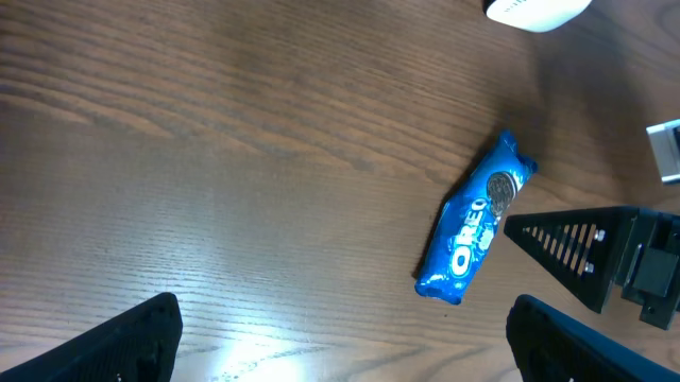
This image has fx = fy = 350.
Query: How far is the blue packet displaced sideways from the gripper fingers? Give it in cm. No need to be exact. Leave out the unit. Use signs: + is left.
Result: -13
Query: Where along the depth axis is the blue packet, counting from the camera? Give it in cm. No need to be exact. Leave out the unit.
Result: 35
